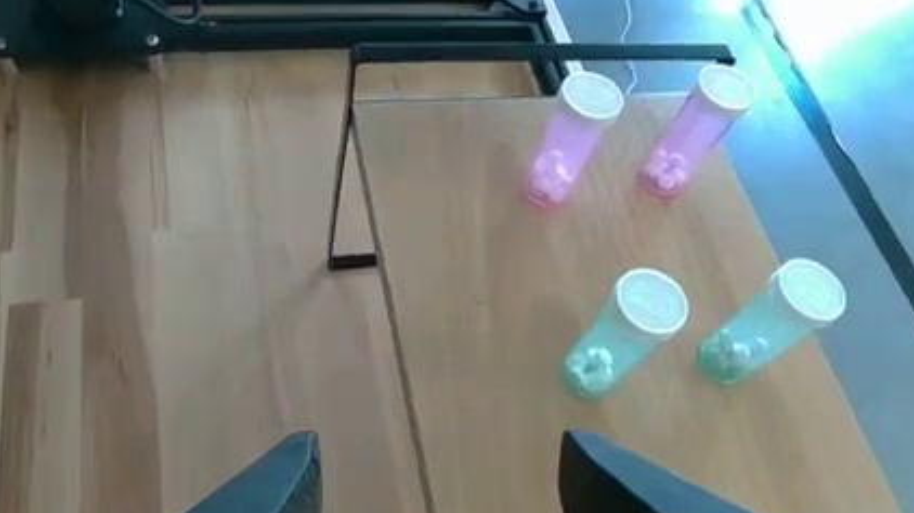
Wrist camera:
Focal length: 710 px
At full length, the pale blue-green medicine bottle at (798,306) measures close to 6.6 centimeters.
